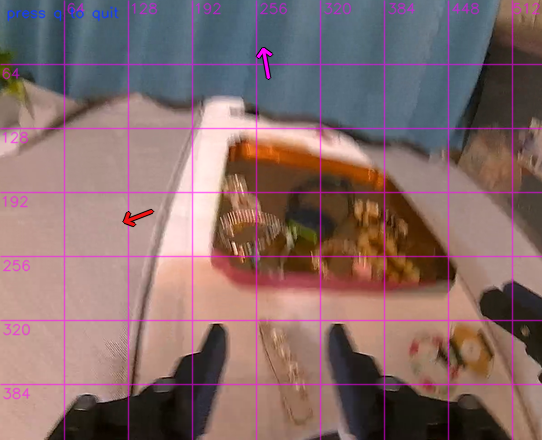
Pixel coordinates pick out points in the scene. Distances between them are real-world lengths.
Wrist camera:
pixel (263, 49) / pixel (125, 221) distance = 43.9 cm
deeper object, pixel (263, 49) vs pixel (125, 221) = pixel (263, 49)
